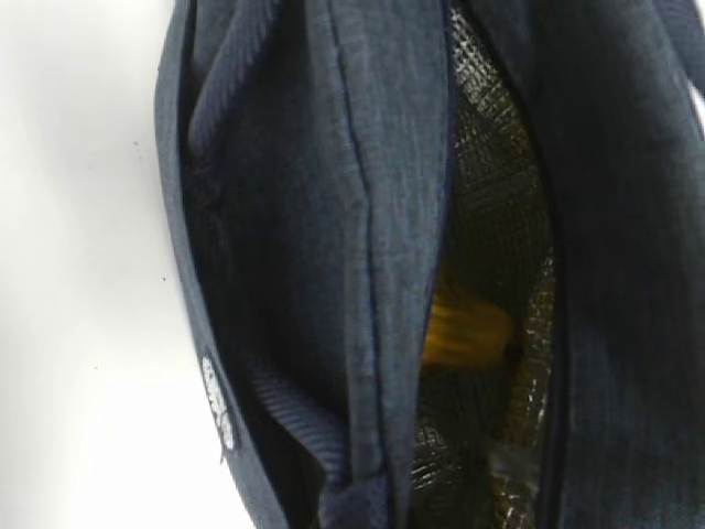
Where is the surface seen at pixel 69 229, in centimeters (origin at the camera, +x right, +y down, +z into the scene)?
(-14.7, -0.9, 28.3)

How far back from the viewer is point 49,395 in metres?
0.273

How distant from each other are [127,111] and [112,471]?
186 mm

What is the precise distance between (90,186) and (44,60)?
0.238 feet

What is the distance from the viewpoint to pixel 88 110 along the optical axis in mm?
292

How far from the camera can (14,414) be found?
269mm

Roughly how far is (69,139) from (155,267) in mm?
81

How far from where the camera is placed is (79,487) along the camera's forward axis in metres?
0.270

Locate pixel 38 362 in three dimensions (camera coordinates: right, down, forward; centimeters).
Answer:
(-15.7, 5.8, 27.4)

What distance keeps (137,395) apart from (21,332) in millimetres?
65

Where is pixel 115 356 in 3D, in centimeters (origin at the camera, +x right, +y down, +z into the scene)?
(-12.2, 5.6, 28.0)

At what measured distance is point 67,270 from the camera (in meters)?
0.281

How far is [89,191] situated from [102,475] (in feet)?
0.474

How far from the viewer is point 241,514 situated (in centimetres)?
28.2

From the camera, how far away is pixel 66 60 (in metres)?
0.293

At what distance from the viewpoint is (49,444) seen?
0.270 meters

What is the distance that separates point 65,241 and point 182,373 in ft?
0.297

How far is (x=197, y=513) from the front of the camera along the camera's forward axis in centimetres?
27.8
